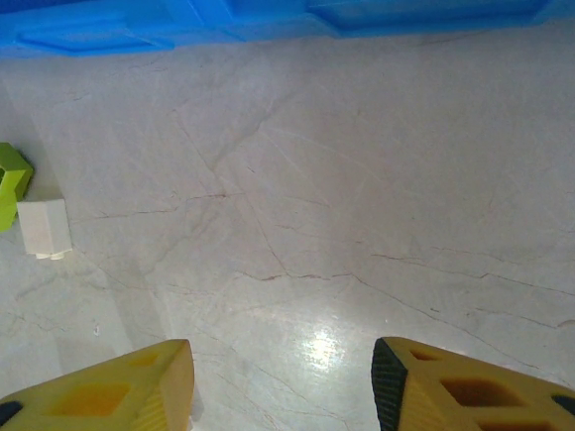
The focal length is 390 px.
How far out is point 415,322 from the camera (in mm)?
191

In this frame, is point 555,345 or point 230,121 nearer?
point 555,345

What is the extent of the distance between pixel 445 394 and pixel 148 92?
22.2cm

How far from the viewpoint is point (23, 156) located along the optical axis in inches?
11.19

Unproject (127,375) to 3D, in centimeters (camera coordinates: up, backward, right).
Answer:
(-3.0, -7.1, -3.0)

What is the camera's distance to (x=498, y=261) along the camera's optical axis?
0.564 feet

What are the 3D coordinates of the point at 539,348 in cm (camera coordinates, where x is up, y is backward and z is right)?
(-5.8, -17.2, 11.0)

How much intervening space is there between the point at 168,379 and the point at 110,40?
0.566 feet

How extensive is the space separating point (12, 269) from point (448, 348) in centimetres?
33.3

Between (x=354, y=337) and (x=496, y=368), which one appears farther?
(x=354, y=337)

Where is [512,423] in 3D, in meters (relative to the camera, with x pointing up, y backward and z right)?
(-0.031, -0.058, 0.033)

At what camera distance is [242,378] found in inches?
9.46

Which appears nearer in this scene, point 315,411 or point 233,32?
point 233,32

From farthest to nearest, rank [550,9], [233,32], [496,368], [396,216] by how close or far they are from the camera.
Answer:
[396,216], [233,32], [550,9], [496,368]

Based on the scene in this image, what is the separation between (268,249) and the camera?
216 mm

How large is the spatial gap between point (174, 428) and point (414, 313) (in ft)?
0.46

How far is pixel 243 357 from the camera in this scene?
23.7 cm

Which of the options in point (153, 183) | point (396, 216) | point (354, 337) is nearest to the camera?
point (396, 216)

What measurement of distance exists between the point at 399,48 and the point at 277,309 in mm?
147

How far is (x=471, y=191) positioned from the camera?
17.1 centimetres

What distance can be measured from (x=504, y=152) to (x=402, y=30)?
0.216ft

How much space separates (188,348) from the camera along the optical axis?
3.53 inches

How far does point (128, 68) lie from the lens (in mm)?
231
